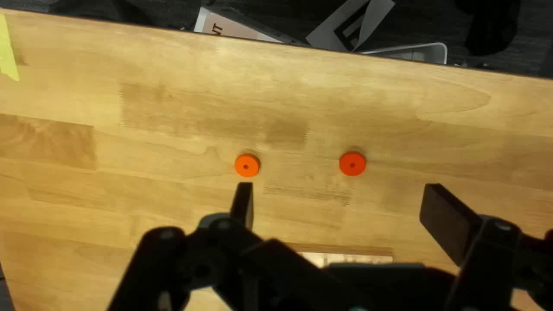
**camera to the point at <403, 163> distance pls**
about 45.4 cm

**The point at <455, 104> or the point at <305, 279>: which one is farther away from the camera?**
the point at <455, 104>

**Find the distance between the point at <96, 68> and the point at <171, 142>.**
about 14.0 cm

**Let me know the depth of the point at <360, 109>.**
about 42.6 cm

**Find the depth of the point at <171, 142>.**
about 47.1 cm

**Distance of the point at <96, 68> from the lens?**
about 43.4 cm

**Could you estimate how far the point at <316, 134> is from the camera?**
about 44.6 cm

